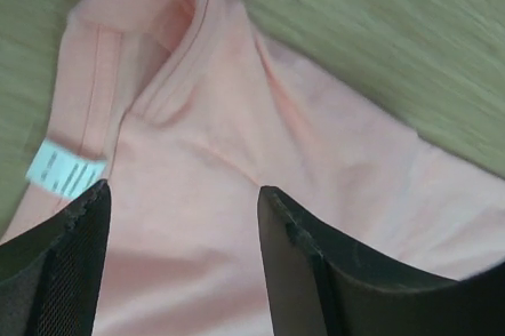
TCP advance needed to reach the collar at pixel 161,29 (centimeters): 9.1
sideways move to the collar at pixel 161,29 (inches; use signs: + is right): -0.5
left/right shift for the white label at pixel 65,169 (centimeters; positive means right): -6.1
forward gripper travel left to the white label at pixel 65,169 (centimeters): 4.7
